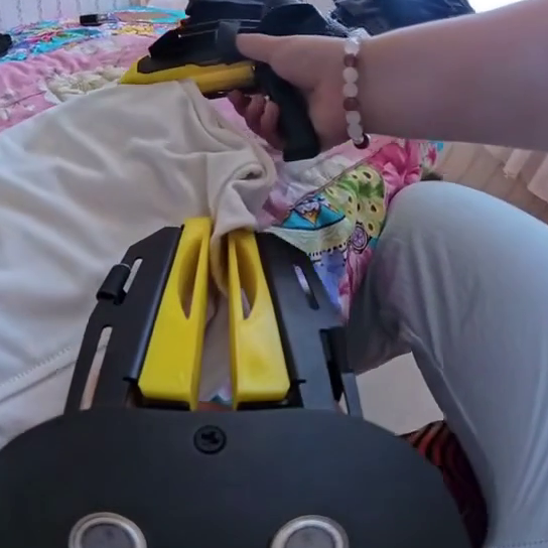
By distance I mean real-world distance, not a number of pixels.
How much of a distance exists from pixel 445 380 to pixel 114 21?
5.422 feet

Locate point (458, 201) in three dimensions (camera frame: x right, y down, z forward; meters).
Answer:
(0.244, -0.080, 0.325)

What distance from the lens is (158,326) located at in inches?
2.95

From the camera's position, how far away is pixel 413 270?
0.335 metres

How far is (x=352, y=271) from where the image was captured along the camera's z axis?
0.366 m

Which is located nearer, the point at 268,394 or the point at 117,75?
the point at 268,394

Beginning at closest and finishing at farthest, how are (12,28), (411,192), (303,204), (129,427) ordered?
(129,427) < (303,204) < (411,192) < (12,28)

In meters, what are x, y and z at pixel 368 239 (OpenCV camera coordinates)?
(0.128, -0.043, 0.378)

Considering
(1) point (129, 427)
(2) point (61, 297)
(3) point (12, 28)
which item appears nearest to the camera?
(1) point (129, 427)

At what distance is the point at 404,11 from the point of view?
0.372m

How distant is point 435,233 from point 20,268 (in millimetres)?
421

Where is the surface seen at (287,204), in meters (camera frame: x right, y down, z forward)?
(0.015, -0.068, 0.281)

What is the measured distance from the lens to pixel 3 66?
0.358 m

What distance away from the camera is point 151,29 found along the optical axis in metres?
0.759

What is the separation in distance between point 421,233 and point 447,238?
0.037 metres

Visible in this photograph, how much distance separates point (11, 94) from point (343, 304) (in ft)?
2.219

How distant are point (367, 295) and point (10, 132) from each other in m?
0.535

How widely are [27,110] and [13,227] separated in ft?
1.090

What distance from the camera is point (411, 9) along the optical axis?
36.7 centimetres

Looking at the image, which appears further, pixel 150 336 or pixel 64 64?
pixel 64 64

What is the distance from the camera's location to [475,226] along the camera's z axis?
28.6 cm

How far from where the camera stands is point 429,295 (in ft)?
1.018
